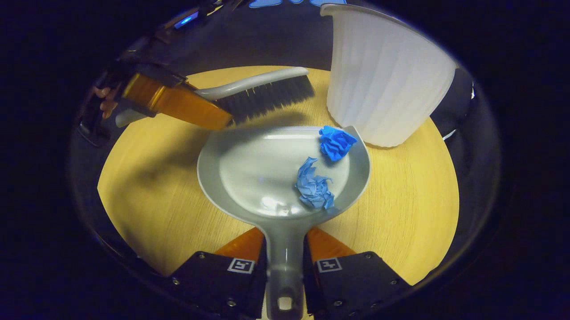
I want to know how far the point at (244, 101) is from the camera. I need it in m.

About 0.158 m.

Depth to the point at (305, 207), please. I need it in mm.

About 164 mm.

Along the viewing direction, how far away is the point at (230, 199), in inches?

About 6.3 in.

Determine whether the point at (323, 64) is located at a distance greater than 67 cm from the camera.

No.

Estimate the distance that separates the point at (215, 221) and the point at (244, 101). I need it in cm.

About 18.7 cm.

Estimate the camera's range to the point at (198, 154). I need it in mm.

About 224 mm.

